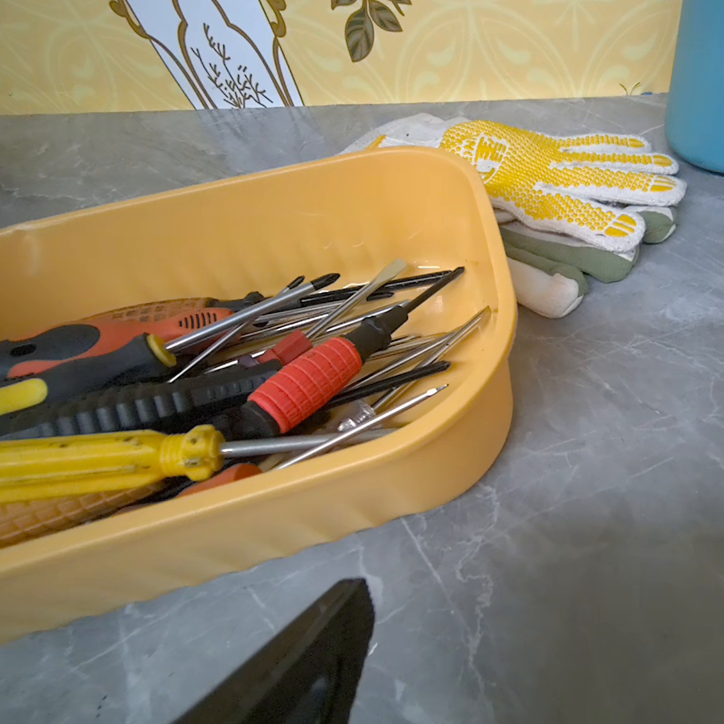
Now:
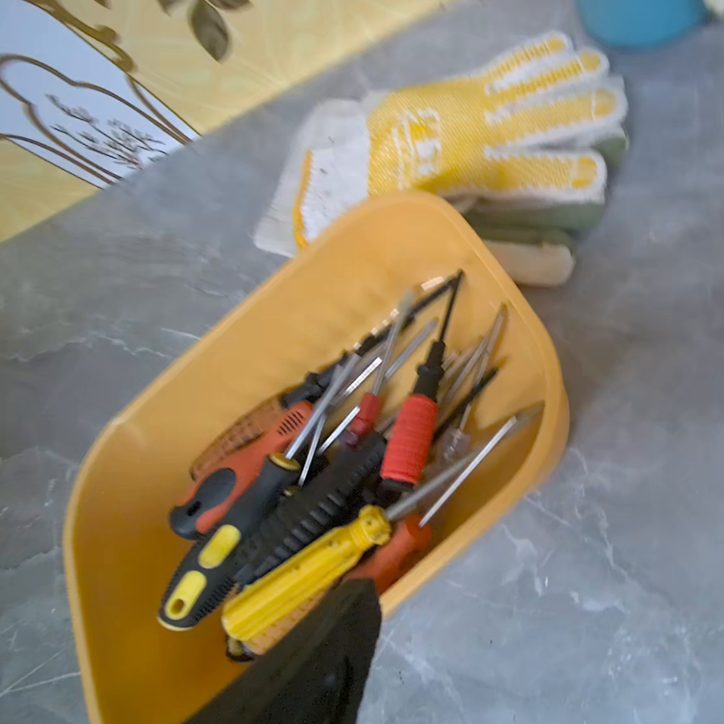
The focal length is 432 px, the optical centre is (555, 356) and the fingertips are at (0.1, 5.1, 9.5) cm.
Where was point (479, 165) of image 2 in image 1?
[526, 191]
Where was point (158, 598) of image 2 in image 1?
out of view
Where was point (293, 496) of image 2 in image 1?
[141, 386]
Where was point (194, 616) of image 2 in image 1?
out of view
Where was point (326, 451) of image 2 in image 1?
[217, 369]
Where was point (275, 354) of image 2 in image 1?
[232, 255]
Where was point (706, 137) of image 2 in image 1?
out of view
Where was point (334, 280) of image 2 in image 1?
[333, 210]
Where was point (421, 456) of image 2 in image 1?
[307, 402]
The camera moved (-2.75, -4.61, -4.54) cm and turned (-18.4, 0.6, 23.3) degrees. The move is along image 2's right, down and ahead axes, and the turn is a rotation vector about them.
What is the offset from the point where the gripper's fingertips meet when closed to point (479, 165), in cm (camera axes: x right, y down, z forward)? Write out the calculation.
Match in image 1: (526, 191)
Lens distortion: small
Without the rotation = (526, 191) rotated by (18.4, -0.6, -23.3) degrees = (408, 40)
Shift in y = 40 - 165 = -125 px
Pixels from centre = 40 - 356 = -316 px
Depth = (focal length * move down - pixels from centre * move ahead) / shift = (432 * (-4.61) - (-316) * (-4.54)) / (-125) = (-1991.52 - 1434.64) / (-125) = -3426.16 / (-125) = 27.4 cm
Right of the camera ~ -4.9 cm
Down from the camera ~ -11.3 cm
From the fingertips = (right, down, depth) - fingertips = (-4.9, -11.3, 27.4) - (0.1, 5.1, 9.5) = (-5.0, -16.4, 17.9) cm
Between the fingers? no
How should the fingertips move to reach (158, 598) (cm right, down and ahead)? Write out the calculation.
Match in image 1: out of view, so can't triangulate
Depth by eye ~ 23.3 cm
Right of the camera ~ -21.6 cm
Down from the camera ~ 12.2 cm
From the fingertips = (right, down, depth) - fingertips = (-21.6, 12.2, 23.3) - (0.1, 5.1, 9.5) = (-21.7, 7.1, 13.8) cm
Between the fingers? no
